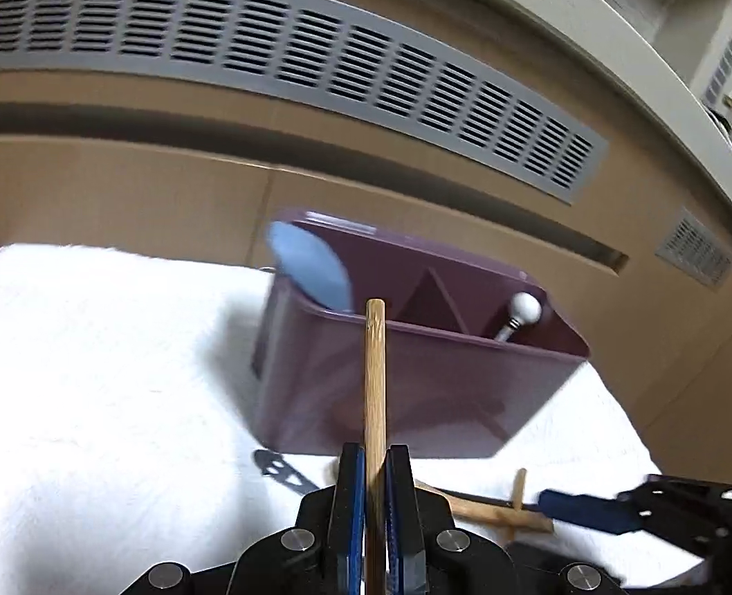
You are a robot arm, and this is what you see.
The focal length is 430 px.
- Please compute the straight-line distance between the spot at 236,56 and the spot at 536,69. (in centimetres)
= 22.9
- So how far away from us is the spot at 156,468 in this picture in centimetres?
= 18.3
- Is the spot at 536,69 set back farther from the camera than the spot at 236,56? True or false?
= true
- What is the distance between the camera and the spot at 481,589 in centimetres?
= 5.9
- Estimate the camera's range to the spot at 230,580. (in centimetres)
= 6.2
